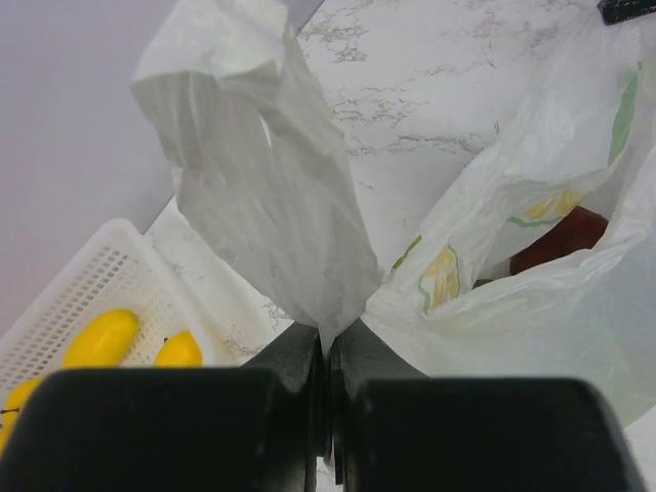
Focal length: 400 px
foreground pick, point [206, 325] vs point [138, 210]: point [206, 325]
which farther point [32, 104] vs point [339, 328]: point [32, 104]
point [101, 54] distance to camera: 47 cm
